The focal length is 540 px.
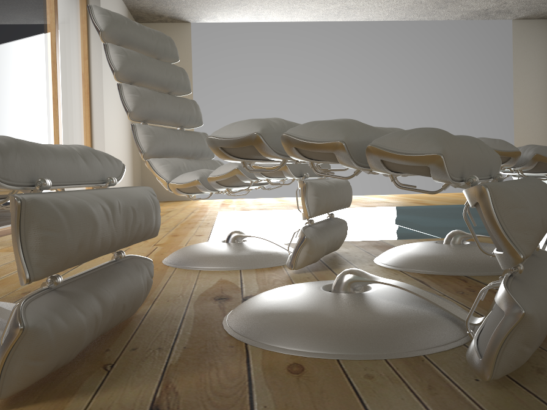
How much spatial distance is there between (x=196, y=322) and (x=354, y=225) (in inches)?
88.3

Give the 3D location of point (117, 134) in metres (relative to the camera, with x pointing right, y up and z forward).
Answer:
(-1.71, 0.77, 5.88)

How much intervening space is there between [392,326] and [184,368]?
0.38 metres

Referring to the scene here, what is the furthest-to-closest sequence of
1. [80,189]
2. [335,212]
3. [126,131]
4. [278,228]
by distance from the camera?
[126,131] > [80,189] > [335,212] > [278,228]

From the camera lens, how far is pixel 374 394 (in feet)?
2.60

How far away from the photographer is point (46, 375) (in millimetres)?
829

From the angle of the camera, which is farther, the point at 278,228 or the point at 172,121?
the point at 278,228

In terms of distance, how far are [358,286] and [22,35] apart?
11.0 feet

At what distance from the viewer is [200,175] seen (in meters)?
1.87

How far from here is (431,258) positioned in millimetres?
1756

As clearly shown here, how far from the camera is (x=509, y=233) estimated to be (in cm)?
77

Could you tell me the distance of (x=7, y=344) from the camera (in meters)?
0.75

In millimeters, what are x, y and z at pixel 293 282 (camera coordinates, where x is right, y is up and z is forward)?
(58, -230, 1616)

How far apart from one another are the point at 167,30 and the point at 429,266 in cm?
648

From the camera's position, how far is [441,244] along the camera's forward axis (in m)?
1.88

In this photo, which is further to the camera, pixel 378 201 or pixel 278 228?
pixel 378 201

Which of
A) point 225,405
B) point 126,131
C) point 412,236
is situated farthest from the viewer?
point 126,131

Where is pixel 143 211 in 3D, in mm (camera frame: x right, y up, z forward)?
(-267, -12, 1107)

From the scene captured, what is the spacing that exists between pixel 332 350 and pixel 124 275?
454mm

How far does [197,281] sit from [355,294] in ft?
2.18

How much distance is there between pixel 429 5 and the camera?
694cm

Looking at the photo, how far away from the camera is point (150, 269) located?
4.10 feet

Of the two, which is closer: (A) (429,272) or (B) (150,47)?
(A) (429,272)
